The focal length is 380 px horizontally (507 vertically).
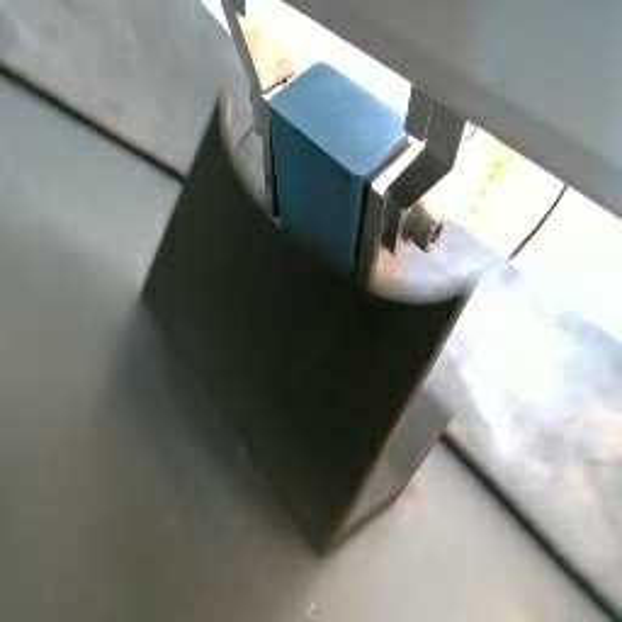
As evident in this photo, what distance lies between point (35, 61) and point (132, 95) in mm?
93

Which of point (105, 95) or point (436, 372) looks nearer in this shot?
point (436, 372)

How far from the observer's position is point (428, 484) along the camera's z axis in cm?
22.1

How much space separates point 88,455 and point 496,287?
0.400 meters

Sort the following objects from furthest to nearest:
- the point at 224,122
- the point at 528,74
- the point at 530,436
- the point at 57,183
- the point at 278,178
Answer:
1. the point at 530,436
2. the point at 57,183
3. the point at 224,122
4. the point at 278,178
5. the point at 528,74

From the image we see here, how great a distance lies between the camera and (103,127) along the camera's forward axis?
0.371 metres

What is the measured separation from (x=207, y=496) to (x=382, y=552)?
0.070 meters

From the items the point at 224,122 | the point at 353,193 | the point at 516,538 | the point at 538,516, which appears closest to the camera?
the point at 353,193

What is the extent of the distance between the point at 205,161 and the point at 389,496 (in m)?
0.132

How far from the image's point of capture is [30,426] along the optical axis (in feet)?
0.285

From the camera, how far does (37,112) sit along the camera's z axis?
293 millimetres

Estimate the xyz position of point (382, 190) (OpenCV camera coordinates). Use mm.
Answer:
(22, -25, 105)

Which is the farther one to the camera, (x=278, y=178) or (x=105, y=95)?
(x=105, y=95)

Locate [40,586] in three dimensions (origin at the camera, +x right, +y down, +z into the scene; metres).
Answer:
(-0.045, 0.035, 0.065)

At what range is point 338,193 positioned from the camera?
4.53 inches

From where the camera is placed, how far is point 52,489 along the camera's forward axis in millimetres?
79

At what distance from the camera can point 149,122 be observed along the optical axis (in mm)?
418

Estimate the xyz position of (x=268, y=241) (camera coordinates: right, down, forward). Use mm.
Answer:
(-13, -20, 138)

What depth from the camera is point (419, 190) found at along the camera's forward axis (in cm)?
10.4

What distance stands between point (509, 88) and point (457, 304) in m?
0.049

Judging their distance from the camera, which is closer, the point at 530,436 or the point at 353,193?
the point at 353,193

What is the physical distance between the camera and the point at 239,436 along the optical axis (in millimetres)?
137

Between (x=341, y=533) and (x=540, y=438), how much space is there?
262 millimetres
